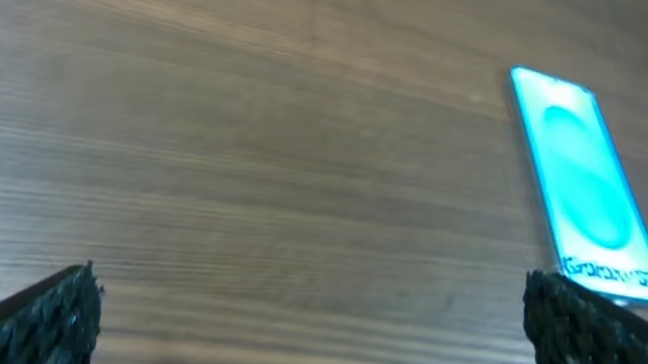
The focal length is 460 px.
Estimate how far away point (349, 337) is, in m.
0.171
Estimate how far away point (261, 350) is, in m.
0.157
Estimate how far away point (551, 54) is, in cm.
34.3
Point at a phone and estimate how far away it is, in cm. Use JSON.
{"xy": [604, 247], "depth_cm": 23.9}
